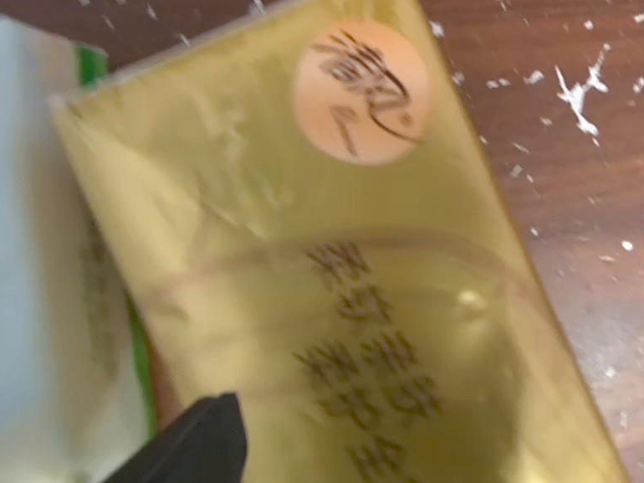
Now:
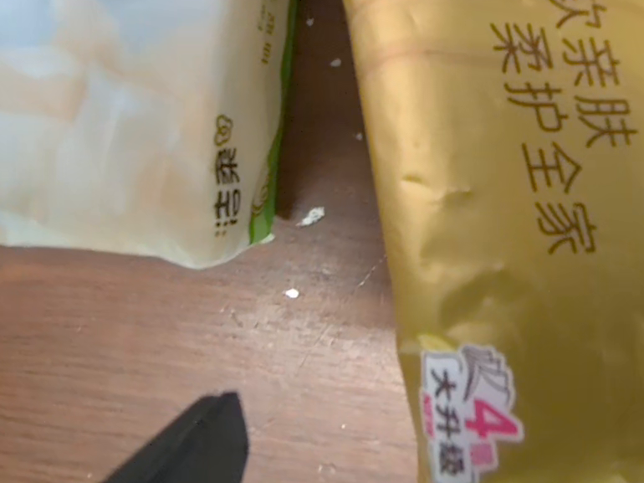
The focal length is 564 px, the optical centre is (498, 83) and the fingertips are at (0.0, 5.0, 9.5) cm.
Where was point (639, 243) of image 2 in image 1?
out of view
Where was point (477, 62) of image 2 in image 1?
[290, 390]
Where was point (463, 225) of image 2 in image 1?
out of view
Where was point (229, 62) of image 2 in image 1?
[68, 425]
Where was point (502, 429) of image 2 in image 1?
out of view
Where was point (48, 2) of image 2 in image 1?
out of view
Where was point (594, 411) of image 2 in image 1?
out of view
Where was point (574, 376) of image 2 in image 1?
out of view
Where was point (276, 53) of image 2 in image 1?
[124, 361]
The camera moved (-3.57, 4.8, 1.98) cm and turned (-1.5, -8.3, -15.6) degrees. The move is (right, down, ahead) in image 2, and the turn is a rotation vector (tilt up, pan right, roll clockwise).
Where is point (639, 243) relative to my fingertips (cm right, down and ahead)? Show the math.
In image 1: out of view, so can't triangulate
Depth by eye: about 10.2 cm
Right of the camera: about 2.5 cm
Down from the camera: about 2.7 cm
Offset = (right, down, depth) - fingertips = (2.5, 2.7, 10.2) - (0.0, 5.0, 9.5) = (2.5, -2.3, 0.7) cm
Between the fingers? no
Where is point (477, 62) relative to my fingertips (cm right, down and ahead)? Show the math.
In image 1: (290, 390)
Lens distortion: small, but non-square pixels can throw off triangulation
Depth by eye: about 10.1 cm
Right of the camera = (x - centre x) * depth / focal length = (477 - 498) * 10.1 / 564 = -0.4 cm
Down from the camera = (y - centre y) * depth / focal length = (62 - 83) * 10.1 / 564 = -0.4 cm
Offset = (right, down, depth) - fingertips = (-0.4, -0.4, 10.1) - (0.0, 5.0, 9.5) = (-0.4, -5.4, 0.6) cm
Between the fingers? no
